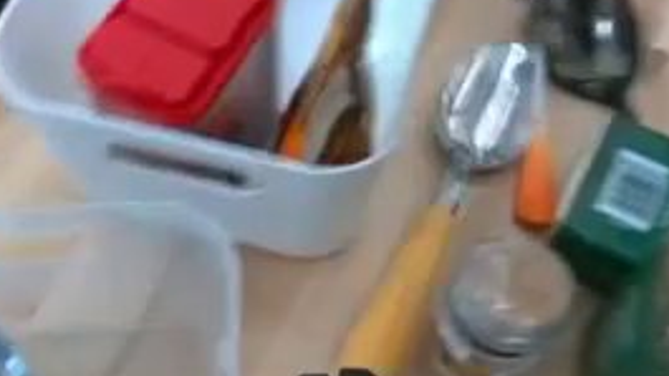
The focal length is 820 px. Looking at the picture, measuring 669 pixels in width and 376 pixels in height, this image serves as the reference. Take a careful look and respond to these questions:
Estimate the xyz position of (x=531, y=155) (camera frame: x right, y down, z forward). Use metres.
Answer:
(0.079, -0.013, 0.347)

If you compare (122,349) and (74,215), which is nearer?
(122,349)

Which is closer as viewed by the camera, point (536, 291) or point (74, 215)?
point (536, 291)

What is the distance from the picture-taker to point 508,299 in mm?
255

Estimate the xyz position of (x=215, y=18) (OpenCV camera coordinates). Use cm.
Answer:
(-3.8, -5.3, 26.0)

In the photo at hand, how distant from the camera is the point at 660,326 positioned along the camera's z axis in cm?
23.4

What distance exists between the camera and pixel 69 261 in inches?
12.34

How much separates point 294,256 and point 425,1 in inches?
4.23

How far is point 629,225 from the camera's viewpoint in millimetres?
299

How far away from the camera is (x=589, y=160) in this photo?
31.3 centimetres

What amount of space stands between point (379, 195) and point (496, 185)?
0.048 meters

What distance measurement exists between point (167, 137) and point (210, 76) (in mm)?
23

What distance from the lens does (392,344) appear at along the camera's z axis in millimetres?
293

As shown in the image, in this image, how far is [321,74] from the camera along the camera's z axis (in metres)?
0.283

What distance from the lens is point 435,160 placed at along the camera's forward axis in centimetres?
34.7

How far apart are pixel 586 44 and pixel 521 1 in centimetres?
4.8

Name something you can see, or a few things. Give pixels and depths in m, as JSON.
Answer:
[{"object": "red block", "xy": [175, 26], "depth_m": 0.257}]

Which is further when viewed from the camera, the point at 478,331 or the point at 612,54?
the point at 612,54
